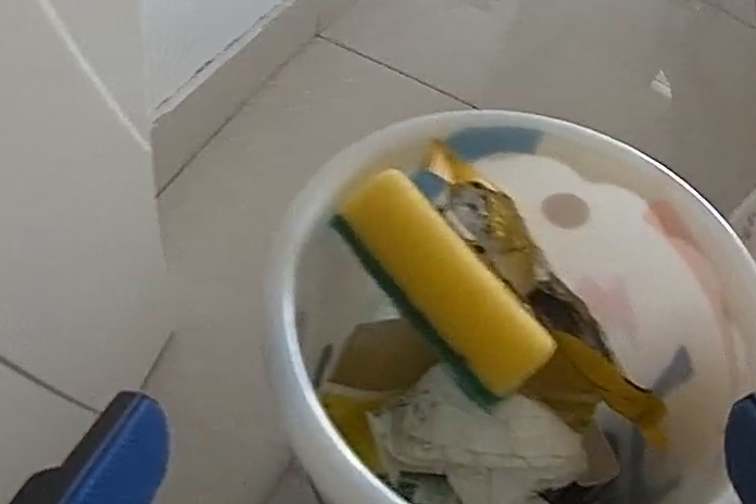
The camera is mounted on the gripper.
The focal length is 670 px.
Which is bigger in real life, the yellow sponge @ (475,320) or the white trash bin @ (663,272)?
The white trash bin.
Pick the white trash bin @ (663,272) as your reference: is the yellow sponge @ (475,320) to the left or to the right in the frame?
Left.
